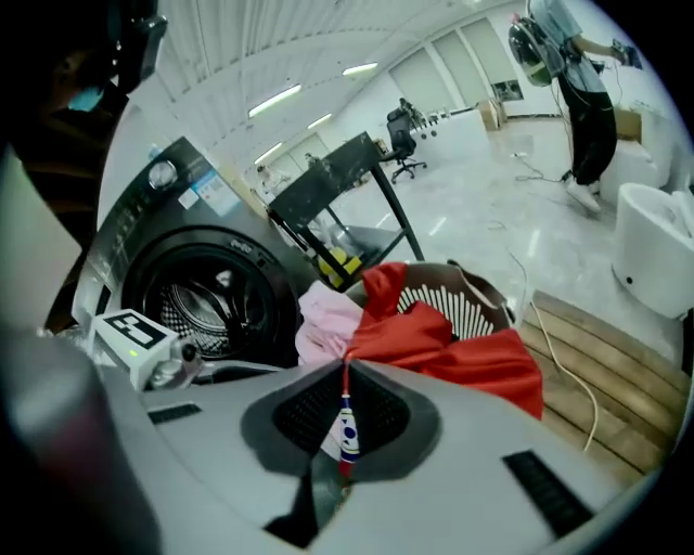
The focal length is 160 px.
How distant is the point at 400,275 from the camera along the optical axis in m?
0.315

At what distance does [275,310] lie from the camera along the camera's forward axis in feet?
1.455

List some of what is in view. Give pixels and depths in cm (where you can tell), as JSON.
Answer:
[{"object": "black front-loading washing machine", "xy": [196, 294]}, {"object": "wooden slatted platform", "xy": [607, 370]}, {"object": "pink garment", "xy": [326, 326], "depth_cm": 32.9}, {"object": "brown slatted laundry basket", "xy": [468, 307], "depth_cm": 25.1}, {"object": "pale cable", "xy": [558, 363]}]

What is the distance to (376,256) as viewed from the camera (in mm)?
827

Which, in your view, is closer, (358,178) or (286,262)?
(286,262)

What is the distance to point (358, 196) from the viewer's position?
3112 mm

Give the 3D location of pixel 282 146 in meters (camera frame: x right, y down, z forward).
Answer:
(-2.152, -4.178, 4.129)

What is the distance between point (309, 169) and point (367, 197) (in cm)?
254.6

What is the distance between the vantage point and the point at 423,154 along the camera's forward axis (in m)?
2.217

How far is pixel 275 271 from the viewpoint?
41.9cm

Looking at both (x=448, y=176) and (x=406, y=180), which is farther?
(x=406, y=180)

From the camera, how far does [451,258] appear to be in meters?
0.972

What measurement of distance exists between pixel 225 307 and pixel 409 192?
2302 millimetres

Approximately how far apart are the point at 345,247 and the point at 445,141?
245.4 cm

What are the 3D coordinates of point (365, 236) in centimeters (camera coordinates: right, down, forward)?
(10.1, -26.5, 102.3)

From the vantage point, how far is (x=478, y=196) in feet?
3.792

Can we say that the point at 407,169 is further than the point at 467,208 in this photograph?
Yes

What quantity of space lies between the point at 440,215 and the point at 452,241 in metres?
0.406
